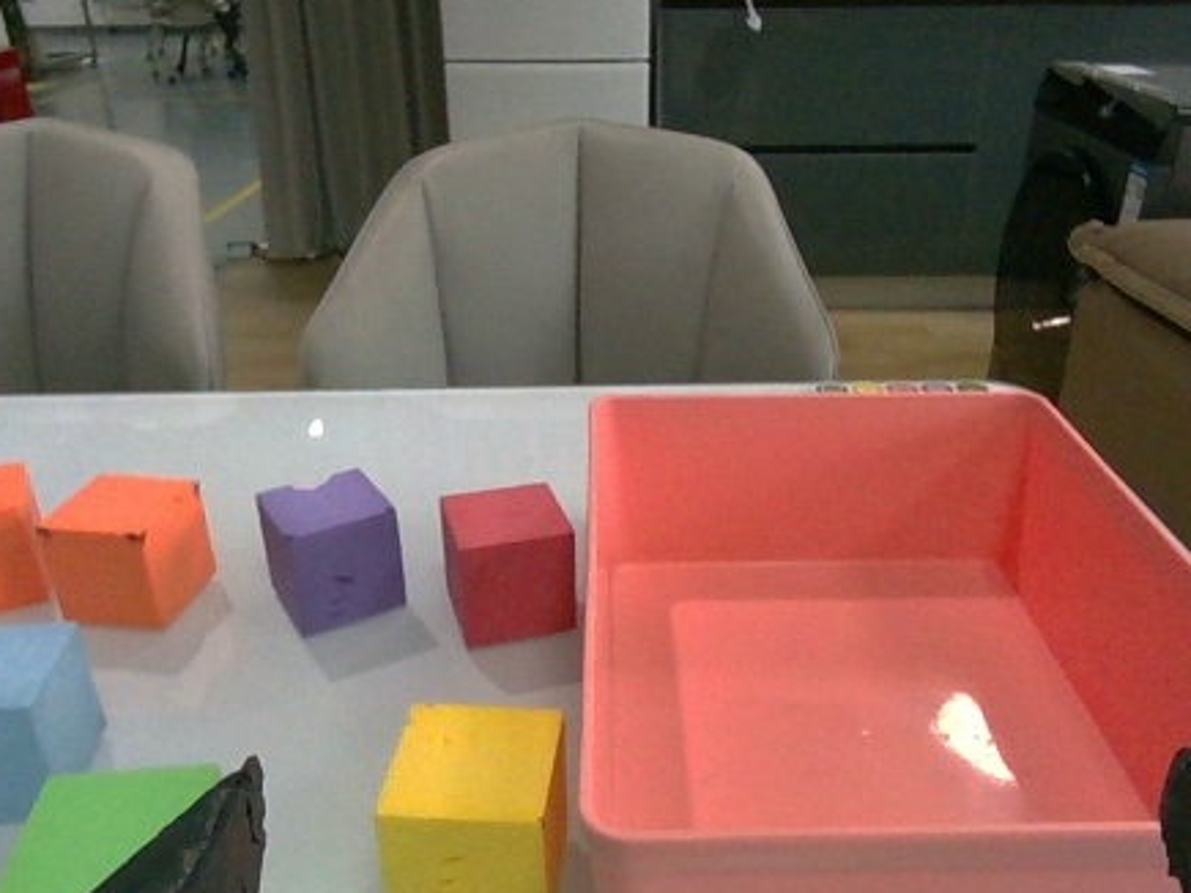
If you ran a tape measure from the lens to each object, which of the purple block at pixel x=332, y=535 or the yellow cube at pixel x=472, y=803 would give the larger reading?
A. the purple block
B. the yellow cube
A
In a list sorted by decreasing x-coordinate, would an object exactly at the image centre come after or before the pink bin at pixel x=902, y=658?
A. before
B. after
B
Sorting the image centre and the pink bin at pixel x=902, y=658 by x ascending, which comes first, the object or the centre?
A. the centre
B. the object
A
